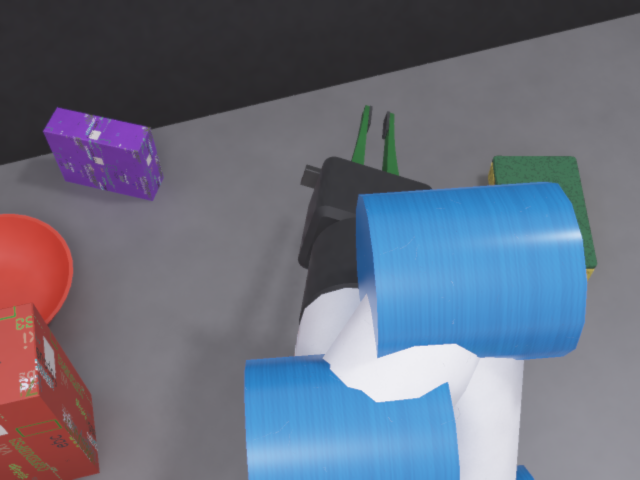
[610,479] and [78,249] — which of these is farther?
[78,249]

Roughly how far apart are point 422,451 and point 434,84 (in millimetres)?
541

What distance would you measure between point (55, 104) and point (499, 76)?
1.597ft

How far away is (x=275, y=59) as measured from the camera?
0.961 m

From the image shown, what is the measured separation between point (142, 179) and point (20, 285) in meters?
0.134

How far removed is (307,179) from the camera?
51.1 cm

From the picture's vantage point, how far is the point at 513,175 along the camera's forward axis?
708mm

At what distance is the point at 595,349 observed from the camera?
2.138 feet

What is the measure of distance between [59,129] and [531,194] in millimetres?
463

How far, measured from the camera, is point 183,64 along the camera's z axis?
3.027 ft

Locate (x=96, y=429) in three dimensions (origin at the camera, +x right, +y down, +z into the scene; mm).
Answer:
(-169, 144, 616)

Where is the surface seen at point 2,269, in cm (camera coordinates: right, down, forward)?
(-26.8, 2.5, 68.7)

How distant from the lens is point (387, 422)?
32.7 cm

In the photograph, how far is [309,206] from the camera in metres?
0.506

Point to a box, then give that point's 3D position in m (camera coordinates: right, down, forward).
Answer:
(105,153), at (-0.180, -0.073, 0.684)

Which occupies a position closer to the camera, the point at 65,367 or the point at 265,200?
the point at 65,367

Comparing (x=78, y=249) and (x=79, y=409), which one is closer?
(x=79, y=409)

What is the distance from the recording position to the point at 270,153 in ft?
2.487
